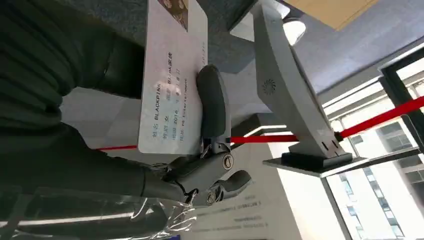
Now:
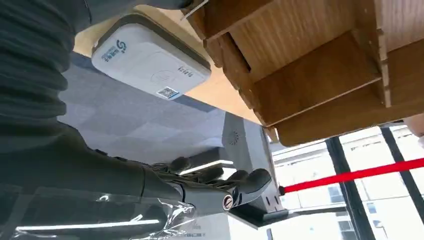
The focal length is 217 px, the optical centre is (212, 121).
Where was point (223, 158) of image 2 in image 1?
[263, 124]
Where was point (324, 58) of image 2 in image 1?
out of view
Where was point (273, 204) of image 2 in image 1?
[332, 149]
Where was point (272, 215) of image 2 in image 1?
[333, 161]
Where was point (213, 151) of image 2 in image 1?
[252, 119]
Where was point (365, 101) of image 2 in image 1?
out of view
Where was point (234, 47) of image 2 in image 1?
out of view
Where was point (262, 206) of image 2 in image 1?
[318, 153]
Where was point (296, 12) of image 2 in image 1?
out of view
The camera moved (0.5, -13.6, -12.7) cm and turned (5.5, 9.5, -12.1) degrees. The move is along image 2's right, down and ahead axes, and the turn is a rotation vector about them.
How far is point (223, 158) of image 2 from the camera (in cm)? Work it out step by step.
Same point in image 1: (263, 124)
Lens distortion: small
Without the rotation = (263, 124) rotated by (-5.5, -9.5, 12.1) degrees = (223, 151)
Shift in y = 151 - 158 = -7 px, too small to triangulate
Estimated depth ~ 355.2 cm
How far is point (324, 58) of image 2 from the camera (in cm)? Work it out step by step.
Same point in image 1: out of view, so can't triangulate
Estimated depth ~ 18.9 cm
